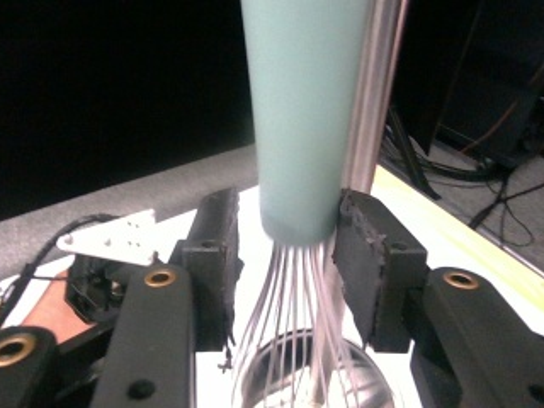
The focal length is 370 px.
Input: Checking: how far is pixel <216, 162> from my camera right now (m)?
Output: 1.54
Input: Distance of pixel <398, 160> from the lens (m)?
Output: 1.63
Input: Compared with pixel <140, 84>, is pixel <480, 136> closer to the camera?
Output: no
